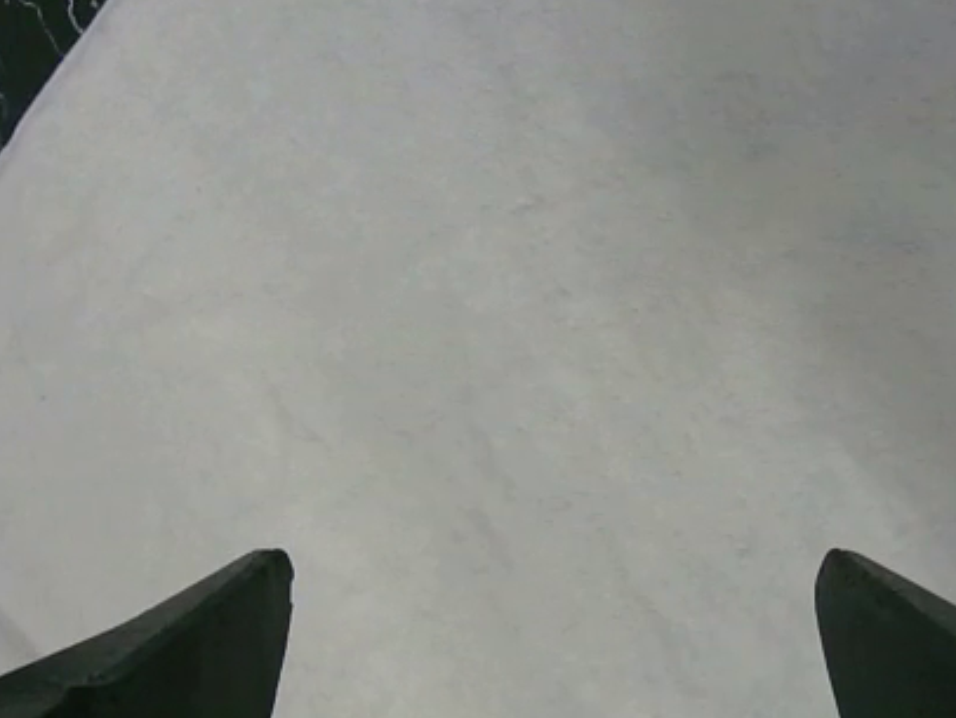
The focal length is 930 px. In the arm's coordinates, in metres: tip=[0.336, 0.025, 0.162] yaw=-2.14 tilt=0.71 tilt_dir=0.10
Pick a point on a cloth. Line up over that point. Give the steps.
Cloth: pixel (549, 253)
Where the gripper would land: (790, 369)
Gap right in the image: about -0.080 m
Gap up in the image: about 0.030 m
Image right, in the arm's axes = (cos(yaw), sin(yaw)) = (cos(-2.14), sin(-2.14)) = (-0.539, -0.842)
Image up, in the arm's axes = (-sin(yaw), cos(yaw)) = (0.842, -0.539)
Move = gap right * image right + gap up * image up = -0.080 * (-0.539, -0.842) + 0.030 * (0.842, -0.539) = (0.068, 0.051) m
Goal = tip + move = (0.336, 0.025) + (0.068, 0.051) = (0.404, 0.076) m
Distance to move = sqrt(0.068^2 + 0.051^2) = 0.085 m
Lined up already (within 0.02 m)? 0.085 >= 0.02, so no
